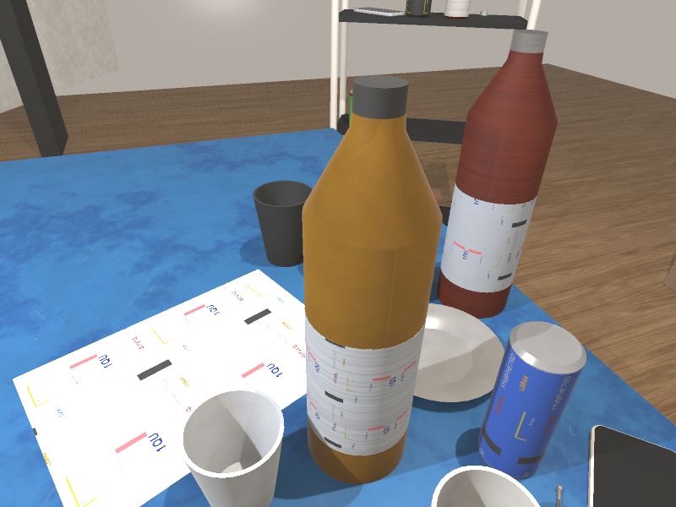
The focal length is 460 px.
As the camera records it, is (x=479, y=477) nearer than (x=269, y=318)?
Yes

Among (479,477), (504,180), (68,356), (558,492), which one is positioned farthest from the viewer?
(68,356)

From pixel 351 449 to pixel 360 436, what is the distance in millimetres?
18

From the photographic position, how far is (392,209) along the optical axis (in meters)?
0.251

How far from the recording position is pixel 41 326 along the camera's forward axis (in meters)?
0.529

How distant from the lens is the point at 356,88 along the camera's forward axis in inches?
9.50

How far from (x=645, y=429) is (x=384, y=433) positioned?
0.875 ft

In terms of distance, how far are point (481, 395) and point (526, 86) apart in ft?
0.965

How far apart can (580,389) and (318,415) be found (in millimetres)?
286

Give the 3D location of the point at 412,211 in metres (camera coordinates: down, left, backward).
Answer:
(-0.023, -0.042, -0.256)

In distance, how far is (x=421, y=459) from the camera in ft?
1.312

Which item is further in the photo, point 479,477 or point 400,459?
point 400,459

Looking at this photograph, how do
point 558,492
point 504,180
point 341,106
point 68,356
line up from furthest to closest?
point 341,106 → point 68,356 → point 504,180 → point 558,492

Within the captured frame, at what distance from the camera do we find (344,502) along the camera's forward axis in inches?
14.45

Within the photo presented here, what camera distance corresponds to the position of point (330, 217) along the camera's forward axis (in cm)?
25.9

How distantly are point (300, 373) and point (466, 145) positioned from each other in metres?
0.293

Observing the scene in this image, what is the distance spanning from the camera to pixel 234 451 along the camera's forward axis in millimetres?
384

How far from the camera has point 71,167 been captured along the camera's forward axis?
912 millimetres

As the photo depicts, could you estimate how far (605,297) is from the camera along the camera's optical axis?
5.914 ft

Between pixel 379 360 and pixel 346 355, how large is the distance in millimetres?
22

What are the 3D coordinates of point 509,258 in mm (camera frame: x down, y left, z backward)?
(5, -192, -513)

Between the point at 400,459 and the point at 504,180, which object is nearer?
the point at 400,459

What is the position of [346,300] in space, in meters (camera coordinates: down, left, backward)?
(0.028, -0.005, -0.276)
